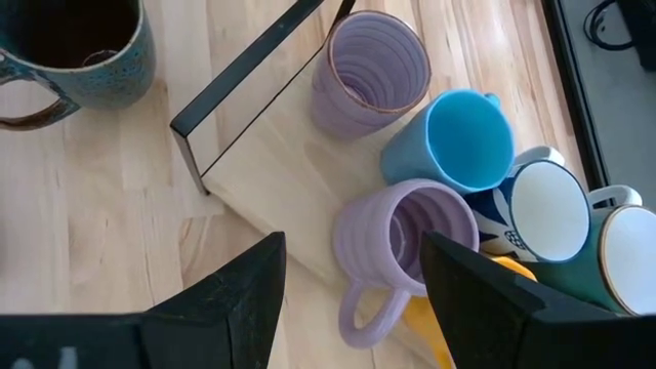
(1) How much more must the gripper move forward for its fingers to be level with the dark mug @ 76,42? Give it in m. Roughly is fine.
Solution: That'd be 0.24 m.
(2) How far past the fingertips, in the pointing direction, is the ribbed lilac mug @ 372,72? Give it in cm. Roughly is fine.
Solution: 23 cm along the approach axis.
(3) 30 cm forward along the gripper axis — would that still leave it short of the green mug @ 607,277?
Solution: Nope
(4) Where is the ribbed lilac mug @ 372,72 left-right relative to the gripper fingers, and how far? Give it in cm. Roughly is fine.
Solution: Approximately 3 cm right.
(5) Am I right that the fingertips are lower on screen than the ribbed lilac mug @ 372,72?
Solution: Yep.
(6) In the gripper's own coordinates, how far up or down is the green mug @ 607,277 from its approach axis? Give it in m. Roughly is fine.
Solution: You'd move 0.10 m down.
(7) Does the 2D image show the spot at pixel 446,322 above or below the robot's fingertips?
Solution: In the 2D image, the spot at pixel 446,322 is below the robot's fingertips.
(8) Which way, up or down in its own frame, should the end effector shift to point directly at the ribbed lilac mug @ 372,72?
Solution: You'd move up.
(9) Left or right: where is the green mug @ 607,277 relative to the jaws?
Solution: Easy: right.
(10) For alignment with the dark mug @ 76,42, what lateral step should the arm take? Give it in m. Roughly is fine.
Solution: For the dark mug @ 76,42: 0.24 m left.
